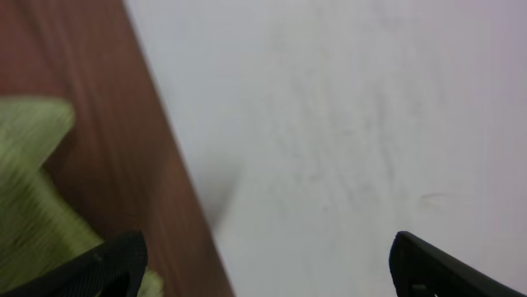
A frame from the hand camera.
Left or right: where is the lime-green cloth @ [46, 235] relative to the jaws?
Left
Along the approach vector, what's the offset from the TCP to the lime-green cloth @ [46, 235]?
Roughly 0.5 in
